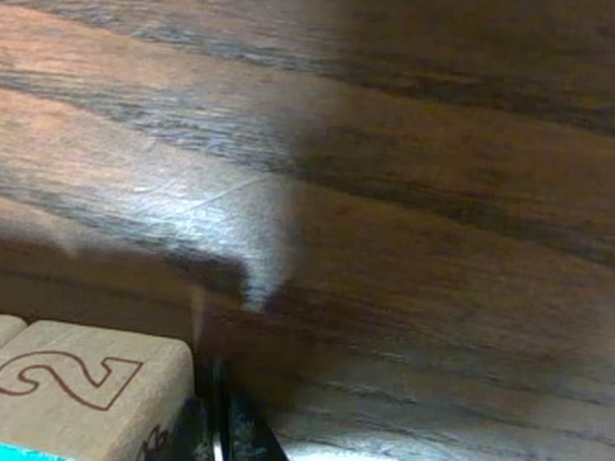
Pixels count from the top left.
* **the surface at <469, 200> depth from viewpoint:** 80mm
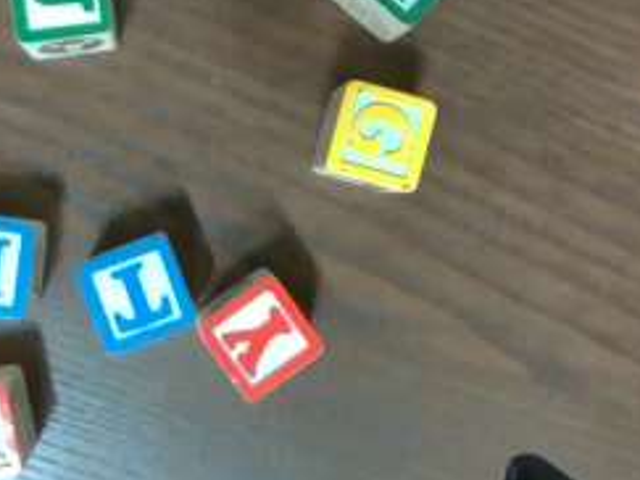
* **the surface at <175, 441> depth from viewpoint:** 299mm
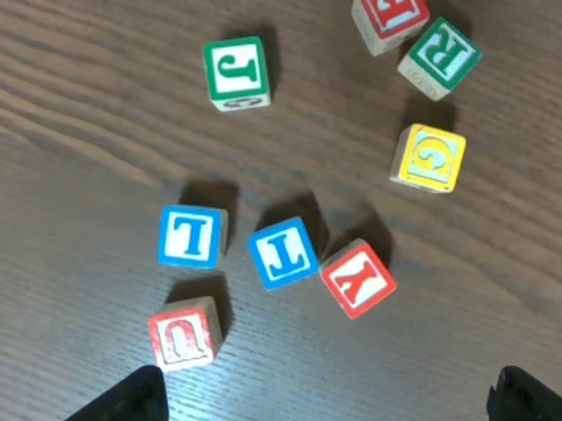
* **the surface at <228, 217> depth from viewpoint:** 298mm
